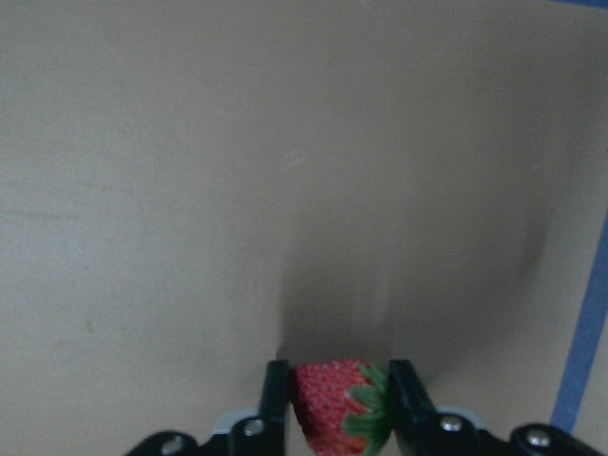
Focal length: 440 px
Prompt: Let me check the distance from the point at (125, 337) to the point at (246, 55). Use millimetres. No need to be exact. Return JSON.
Response: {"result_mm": 101}

Prompt: What's the depth of the point at (246, 55) in this frame (millimetres)? No need to be exact. Return JSON.
Response: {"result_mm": 131}

Prompt: The point at (237, 95) is how far from the camera (millimetres)? No need to be exact. Return JSON.
Response: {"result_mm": 134}

